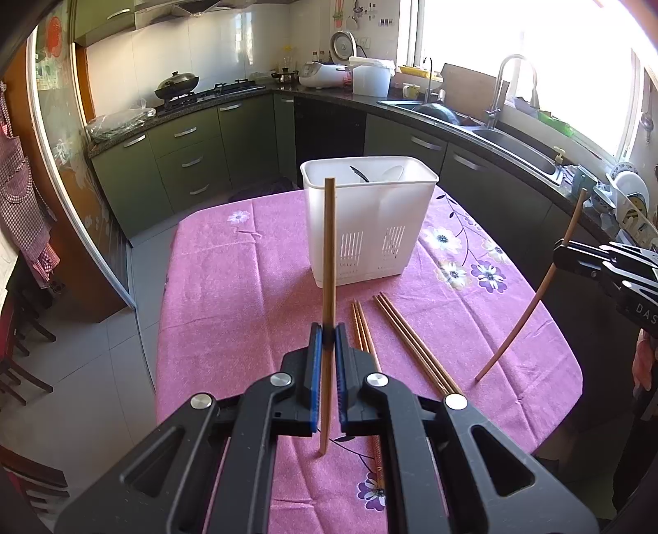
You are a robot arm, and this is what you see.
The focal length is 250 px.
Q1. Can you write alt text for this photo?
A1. A robot gripper holds a wooden chopstick upright over a kitchen table, near a white plastic basket and more chopsticks.

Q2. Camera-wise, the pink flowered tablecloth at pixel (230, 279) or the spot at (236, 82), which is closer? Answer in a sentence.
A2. Measured from the camera, the closer of the pink flowered tablecloth at pixel (230, 279) and the spot at (236, 82) is the pink flowered tablecloth at pixel (230, 279).

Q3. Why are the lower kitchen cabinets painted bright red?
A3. They're actually green.

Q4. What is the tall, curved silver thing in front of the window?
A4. It is a kitchen faucet.

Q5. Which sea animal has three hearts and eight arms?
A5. An octopus.

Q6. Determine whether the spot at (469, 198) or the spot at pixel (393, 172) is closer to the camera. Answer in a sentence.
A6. Of the two, the spot at (469, 198) and the spot at pixel (393, 172), the one nearest the camera is the spot at pixel (393, 172).

